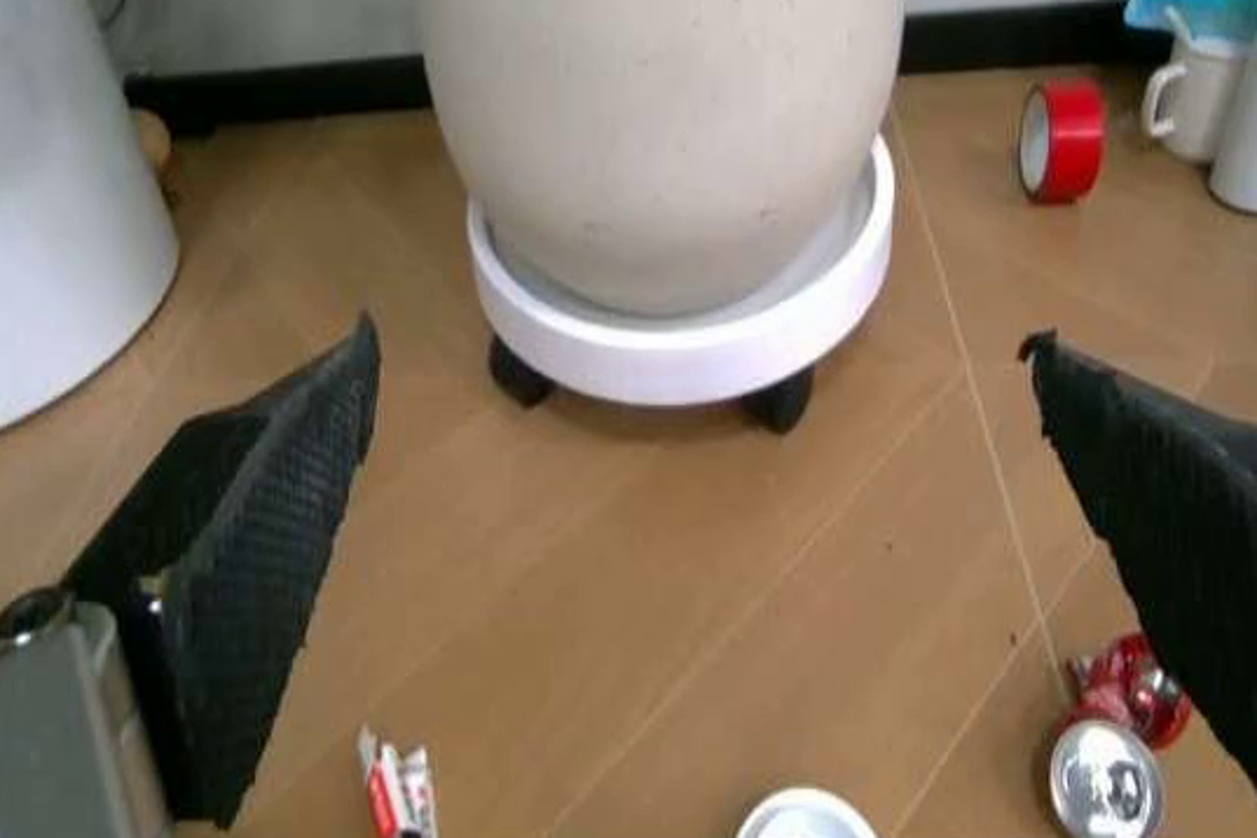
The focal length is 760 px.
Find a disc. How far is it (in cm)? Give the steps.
Pixel: (806, 822)
Opposite edges: (745, 820), (867, 820)
Apparent size = 867 - 745 = 122 px
True size: about 7.2 cm
Depth = focal length * true size / apparent size = 760 * 7.2 / 122 = 44.9 cm
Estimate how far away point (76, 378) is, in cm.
78.0
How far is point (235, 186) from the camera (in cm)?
100.6
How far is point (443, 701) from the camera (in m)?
0.533
